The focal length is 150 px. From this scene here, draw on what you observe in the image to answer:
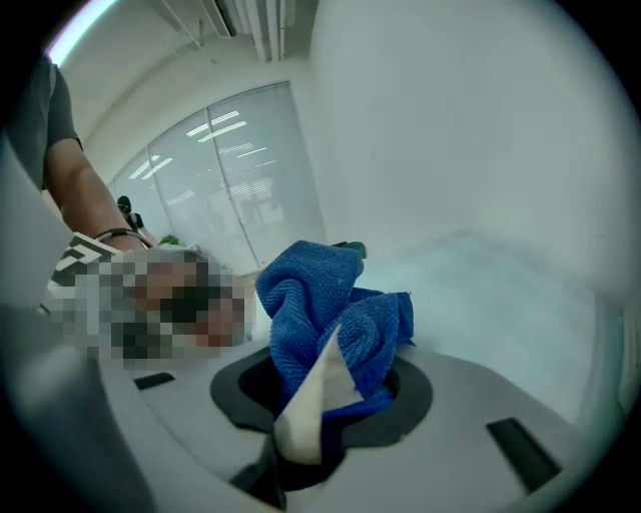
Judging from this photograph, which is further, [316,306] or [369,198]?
[369,198]

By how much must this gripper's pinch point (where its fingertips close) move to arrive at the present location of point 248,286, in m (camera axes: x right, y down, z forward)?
(-0.951, 0.342, 1.773)

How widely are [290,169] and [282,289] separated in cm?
196.7

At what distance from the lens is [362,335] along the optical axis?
0.06 meters

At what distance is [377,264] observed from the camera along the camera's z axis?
0.31 metres

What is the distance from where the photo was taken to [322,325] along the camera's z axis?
77 mm

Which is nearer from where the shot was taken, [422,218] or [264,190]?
[422,218]

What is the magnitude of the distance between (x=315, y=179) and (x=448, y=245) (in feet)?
5.86

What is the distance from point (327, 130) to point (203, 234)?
2.10 metres

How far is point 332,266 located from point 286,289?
0.102 feet

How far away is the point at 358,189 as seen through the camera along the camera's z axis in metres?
1.01

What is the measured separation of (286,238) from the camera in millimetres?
2086

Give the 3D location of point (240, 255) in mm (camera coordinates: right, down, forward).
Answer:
(-1197, -5, 2106)

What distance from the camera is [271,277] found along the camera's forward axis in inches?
3.56

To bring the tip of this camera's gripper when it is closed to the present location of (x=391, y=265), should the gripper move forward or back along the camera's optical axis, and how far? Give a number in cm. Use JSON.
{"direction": "forward", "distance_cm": 18.9}

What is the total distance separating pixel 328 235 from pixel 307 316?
82.01 inches

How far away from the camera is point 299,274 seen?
0.09 metres

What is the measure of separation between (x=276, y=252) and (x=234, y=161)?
1345 millimetres

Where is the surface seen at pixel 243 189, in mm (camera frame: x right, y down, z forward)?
(-979, -844, 1710)

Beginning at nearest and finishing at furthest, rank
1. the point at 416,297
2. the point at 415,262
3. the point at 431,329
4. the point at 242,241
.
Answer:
the point at 431,329
the point at 416,297
the point at 415,262
the point at 242,241

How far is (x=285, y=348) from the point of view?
0.215 feet

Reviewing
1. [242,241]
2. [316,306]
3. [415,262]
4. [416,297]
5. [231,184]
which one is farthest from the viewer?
[242,241]

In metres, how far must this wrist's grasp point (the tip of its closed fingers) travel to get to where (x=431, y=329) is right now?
0.16

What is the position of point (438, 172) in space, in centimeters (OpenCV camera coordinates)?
(39.4, -28.1, 39.6)

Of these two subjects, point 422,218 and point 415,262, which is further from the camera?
point 422,218

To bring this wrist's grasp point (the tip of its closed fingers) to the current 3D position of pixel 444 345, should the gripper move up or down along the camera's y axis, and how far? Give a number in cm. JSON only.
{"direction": "down", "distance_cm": 5.3}

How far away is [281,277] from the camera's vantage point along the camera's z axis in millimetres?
90
